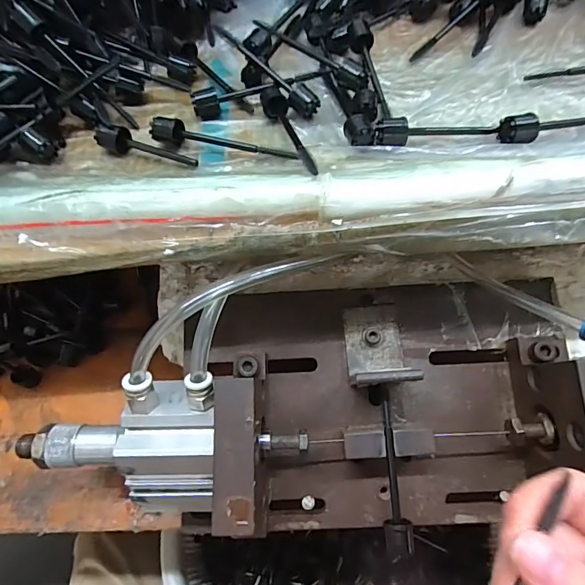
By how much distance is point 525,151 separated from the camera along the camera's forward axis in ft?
0.644

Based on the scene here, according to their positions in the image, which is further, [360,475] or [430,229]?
[360,475]

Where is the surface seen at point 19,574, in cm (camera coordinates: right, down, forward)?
(-62.9, 65.1, 97.3)

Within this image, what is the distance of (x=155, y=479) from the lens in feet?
0.752

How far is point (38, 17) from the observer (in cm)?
24.2

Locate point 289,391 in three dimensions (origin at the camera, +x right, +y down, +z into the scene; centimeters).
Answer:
(-0.2, 6.4, 27.3)

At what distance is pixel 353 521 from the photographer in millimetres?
254

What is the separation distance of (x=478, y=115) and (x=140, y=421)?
0.256 metres

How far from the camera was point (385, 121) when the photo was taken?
0.229 meters

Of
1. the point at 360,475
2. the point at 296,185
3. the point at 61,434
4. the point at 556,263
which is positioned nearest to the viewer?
the point at 296,185

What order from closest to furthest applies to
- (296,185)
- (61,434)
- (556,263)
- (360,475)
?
1. (296,185)
2. (61,434)
3. (360,475)
4. (556,263)

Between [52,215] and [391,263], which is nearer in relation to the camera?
[52,215]

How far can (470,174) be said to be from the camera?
0.205 m

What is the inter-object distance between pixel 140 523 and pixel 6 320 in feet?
0.643

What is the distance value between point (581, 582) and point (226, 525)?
13.6 cm

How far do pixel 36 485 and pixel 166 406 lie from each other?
0.148 meters

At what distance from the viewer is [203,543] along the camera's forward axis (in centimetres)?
44.5

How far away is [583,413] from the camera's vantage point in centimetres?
19.8

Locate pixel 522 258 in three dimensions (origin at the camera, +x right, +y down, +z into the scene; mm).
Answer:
(164, -24, 300)

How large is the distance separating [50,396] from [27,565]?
96.8cm

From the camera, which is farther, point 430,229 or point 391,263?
point 391,263

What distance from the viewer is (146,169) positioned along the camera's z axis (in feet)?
0.798

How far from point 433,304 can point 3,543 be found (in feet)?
3.830
